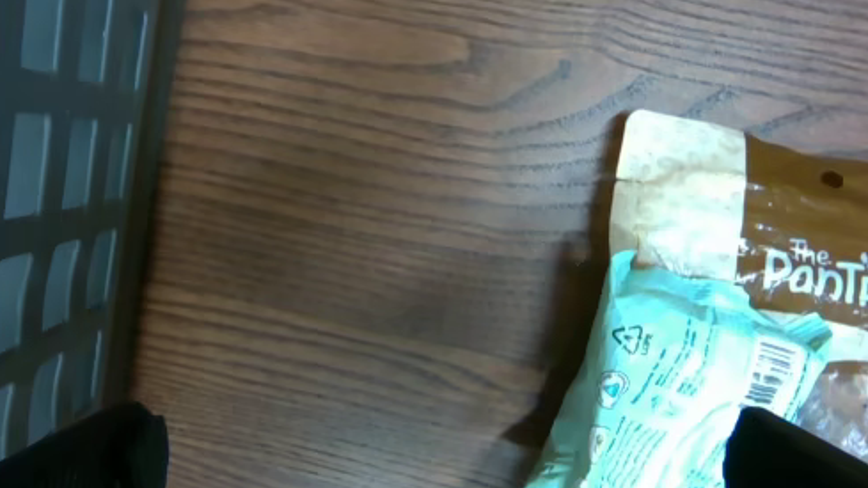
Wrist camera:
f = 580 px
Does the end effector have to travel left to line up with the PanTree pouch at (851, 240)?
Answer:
no
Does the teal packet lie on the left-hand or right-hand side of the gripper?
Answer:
right
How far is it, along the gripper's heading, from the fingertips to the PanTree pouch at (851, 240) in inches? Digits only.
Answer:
4.1
